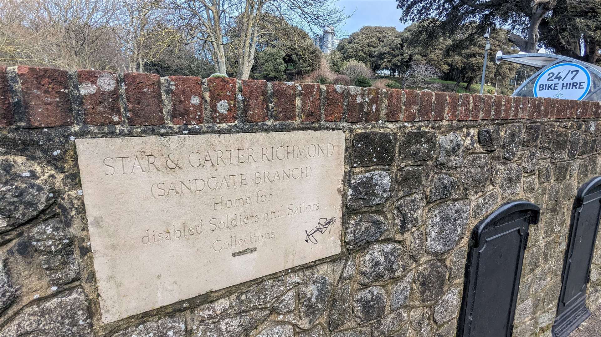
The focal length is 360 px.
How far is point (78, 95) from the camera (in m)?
0.67
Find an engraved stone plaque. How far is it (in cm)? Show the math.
Location: (205, 210)
Endpoints: (90, 235), (341, 183)
Size in pixels = sqrt((341 - 90)^2 + (235 - 183)^2) = 256 px
Real size ≈ 56.0 cm
Distance = focal length * real size / size in pixels = 360 * 56.0 / 256 = 78.8 cm
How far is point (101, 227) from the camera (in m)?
0.71
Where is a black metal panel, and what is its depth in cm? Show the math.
Location: (495, 270)
Endpoints: (477, 336), (514, 202)
Size in pixels = sqrt((514 - 477)^2 + (336 - 202)^2) = 139 px
Real size ≈ 51.7 cm
Distance = focal length * real size / size in pixels = 360 * 51.7 / 139 = 133.9 cm
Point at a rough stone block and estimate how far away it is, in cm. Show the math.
Location: (157, 328)
Endpoints: (112, 335), (185, 324)
Size in pixels = sqrt((185 - 112)^2 + (335 - 324)^2) = 74 px
Real size ≈ 16.2 cm
Distance = focal length * real size / size in pixels = 360 * 16.2 / 74 = 78.8 cm
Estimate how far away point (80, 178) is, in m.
0.68
